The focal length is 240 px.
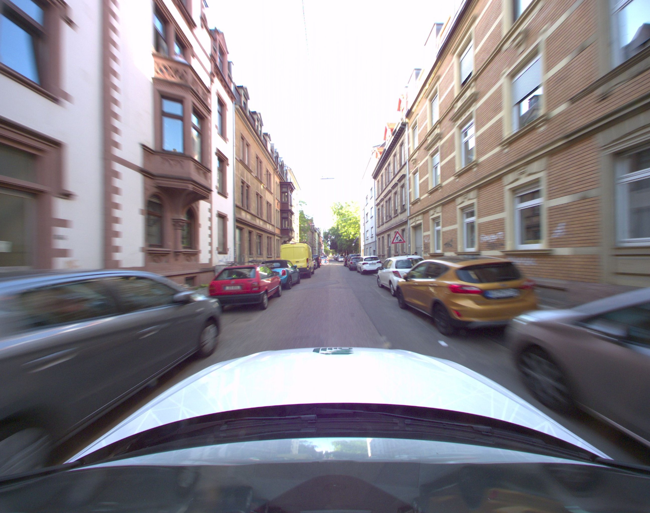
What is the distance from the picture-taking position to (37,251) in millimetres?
5290

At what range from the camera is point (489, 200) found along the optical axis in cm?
891

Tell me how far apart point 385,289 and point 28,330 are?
1070 cm

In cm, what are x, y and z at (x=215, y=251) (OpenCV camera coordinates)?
(-624, -21, 1335)

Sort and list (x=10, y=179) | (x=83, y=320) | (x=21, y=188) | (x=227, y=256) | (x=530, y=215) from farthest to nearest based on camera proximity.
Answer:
1. (x=227, y=256)
2. (x=530, y=215)
3. (x=10, y=179)
4. (x=21, y=188)
5. (x=83, y=320)

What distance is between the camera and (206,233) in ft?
38.8

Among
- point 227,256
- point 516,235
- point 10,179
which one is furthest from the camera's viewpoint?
point 227,256

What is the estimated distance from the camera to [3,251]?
17.7ft

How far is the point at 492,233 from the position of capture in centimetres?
876

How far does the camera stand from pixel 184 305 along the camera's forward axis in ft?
11.0

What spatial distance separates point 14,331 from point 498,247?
34.6ft

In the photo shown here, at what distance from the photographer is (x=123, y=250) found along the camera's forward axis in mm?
7107

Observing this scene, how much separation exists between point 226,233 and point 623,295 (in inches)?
604

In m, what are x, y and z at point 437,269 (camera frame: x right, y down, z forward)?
(2.32, 0.32, 5.23)

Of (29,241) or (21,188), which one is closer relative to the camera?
(21,188)

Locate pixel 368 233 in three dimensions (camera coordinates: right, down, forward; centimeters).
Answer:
(618, -343, 3864)

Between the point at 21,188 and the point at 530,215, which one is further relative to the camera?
the point at 530,215

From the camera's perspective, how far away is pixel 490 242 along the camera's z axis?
352 inches

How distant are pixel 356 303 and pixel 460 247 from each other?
6.28 metres

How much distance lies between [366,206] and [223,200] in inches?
1135

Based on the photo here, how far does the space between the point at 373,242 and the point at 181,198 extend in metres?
27.1

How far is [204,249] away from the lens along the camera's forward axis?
11.7m

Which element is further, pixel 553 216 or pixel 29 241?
pixel 553 216
